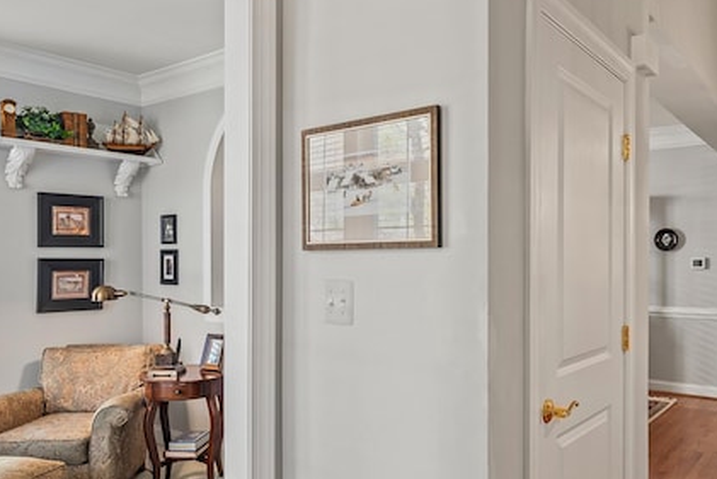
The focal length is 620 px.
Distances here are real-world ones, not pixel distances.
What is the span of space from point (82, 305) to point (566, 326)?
389 cm

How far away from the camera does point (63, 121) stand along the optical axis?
14.9ft

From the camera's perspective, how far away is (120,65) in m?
4.69

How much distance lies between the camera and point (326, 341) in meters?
1.75

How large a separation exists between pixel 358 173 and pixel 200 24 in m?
2.63

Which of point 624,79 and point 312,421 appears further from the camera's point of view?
point 624,79

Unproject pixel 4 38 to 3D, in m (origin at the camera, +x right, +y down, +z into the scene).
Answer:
(-2.23, -1.28, 4.19)

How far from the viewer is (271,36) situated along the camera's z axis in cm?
183

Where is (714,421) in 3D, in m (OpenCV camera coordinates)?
(2.91, 1.50, 4.82)

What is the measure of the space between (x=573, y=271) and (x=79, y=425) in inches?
123

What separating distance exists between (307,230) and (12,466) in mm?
2182

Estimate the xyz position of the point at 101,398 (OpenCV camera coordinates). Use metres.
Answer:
(-1.61, 1.00, 4.15)

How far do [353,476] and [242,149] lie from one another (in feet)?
3.13

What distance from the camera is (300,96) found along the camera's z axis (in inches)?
72.1

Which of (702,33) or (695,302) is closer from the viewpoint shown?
(702,33)

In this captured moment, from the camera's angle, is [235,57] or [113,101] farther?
[113,101]

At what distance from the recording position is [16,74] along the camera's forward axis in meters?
4.43

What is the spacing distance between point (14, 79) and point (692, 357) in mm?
6190

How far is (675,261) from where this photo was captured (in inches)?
236

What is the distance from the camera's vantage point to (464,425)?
1.45m

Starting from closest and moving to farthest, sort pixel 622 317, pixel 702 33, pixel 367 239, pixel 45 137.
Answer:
pixel 367 239
pixel 622 317
pixel 702 33
pixel 45 137

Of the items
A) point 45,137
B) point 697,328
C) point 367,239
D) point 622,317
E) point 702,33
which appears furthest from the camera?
point 697,328

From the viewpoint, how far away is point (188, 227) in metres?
4.69
